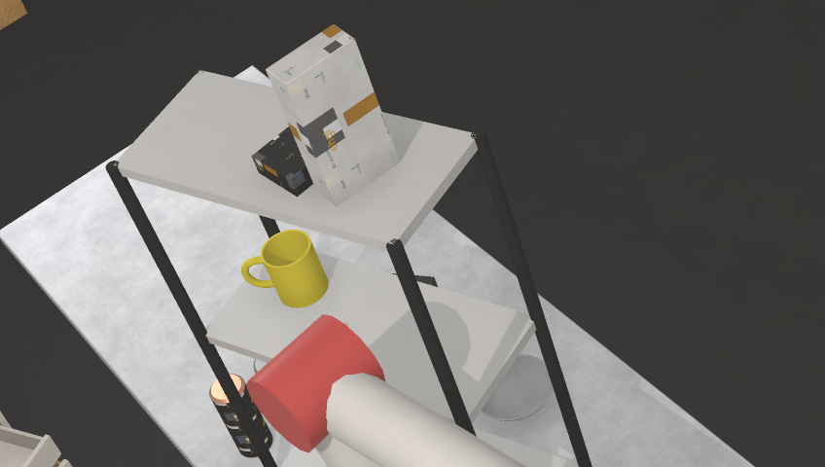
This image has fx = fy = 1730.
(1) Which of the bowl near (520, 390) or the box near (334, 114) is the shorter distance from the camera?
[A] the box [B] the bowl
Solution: A
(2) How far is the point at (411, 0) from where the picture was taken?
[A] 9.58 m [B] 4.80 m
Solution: B
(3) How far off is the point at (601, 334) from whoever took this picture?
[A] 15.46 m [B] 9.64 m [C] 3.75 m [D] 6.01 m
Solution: C
